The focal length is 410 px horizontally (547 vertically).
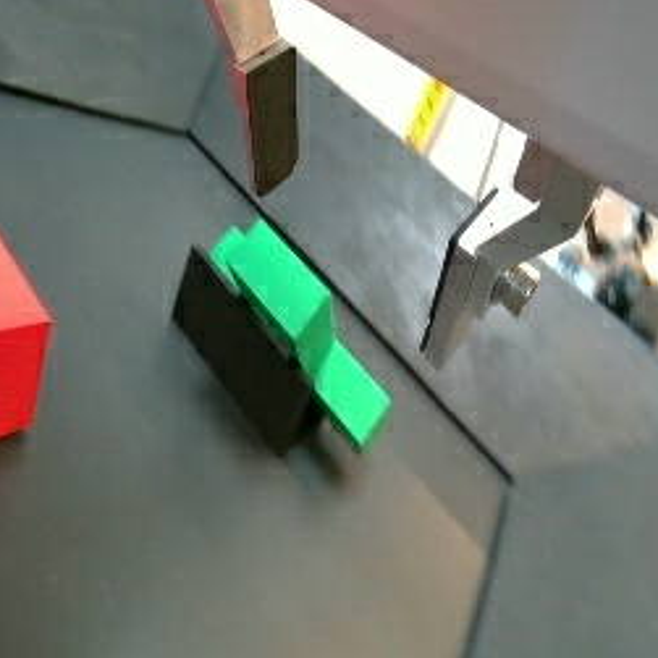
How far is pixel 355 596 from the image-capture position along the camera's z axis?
235 millimetres

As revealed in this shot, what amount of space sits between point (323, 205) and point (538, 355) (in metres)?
0.29

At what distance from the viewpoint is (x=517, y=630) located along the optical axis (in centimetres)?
25.2

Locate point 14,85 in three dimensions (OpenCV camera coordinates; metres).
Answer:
(-0.312, -0.181, 0.399)

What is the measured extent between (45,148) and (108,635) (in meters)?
0.35

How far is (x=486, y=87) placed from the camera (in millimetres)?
65

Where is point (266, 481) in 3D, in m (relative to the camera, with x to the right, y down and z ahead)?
(-0.039, 0.071, 0.256)

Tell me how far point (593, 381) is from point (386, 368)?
231mm

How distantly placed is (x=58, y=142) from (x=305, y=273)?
0.31 metres

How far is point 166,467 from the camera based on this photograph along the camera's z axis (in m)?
0.22

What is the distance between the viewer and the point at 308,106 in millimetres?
596

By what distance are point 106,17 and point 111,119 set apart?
8.7 centimetres

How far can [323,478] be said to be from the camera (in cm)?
28.6

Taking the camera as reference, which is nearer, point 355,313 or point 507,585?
point 507,585

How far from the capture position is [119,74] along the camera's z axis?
49.3 cm

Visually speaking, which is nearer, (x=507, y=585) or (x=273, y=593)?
(x=273, y=593)

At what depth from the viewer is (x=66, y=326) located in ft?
0.82

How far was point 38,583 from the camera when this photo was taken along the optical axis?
0.522 feet

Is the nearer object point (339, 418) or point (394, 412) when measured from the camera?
point (339, 418)

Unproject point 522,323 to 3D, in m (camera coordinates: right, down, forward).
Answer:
(0.227, -0.005, 0.481)

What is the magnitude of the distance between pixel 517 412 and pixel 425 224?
20.3cm

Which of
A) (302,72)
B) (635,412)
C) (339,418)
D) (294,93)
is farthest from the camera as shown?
(302,72)

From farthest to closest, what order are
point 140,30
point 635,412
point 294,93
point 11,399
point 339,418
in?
point 140,30, point 635,412, point 339,418, point 11,399, point 294,93
